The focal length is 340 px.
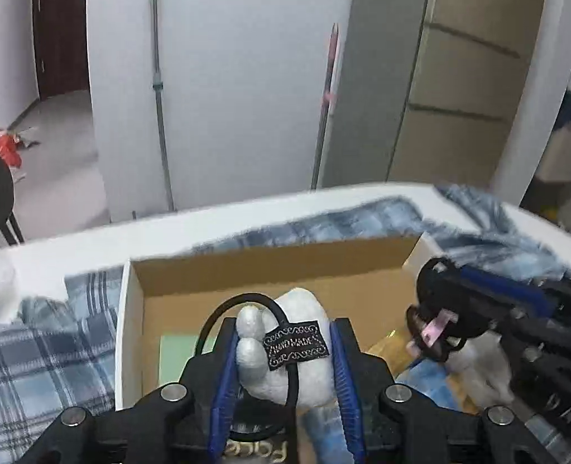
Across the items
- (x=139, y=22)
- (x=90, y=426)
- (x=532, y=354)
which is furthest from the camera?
(x=139, y=22)

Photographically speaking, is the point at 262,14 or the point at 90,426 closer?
the point at 90,426

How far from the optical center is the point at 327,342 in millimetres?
110

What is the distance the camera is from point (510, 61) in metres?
0.86

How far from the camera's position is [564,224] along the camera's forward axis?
1955 millimetres

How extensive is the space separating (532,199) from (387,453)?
2340mm

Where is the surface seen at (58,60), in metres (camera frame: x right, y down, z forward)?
(-2.424, -1.850, 2.733)

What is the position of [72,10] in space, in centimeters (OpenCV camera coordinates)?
(-218.6, -228.8, 246.1)

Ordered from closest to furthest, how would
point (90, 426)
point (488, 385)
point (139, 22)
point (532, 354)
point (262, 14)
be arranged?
point (90, 426)
point (532, 354)
point (488, 385)
point (139, 22)
point (262, 14)

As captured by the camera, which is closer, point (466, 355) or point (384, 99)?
point (466, 355)

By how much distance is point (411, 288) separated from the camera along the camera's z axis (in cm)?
28.3

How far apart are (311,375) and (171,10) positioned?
120.4 cm

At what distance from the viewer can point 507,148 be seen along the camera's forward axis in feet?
4.06

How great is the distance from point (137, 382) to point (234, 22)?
3.864 feet

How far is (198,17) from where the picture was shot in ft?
3.19

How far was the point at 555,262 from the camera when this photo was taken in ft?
0.86

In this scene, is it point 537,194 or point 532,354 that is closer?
point 532,354

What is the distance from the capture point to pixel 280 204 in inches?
14.93

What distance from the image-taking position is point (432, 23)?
0.73 meters

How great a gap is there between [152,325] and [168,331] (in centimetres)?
1.3

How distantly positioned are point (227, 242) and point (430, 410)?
261 mm

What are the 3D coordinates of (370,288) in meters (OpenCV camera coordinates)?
(0.071, 0.047, 0.278)

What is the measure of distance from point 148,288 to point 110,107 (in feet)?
3.58
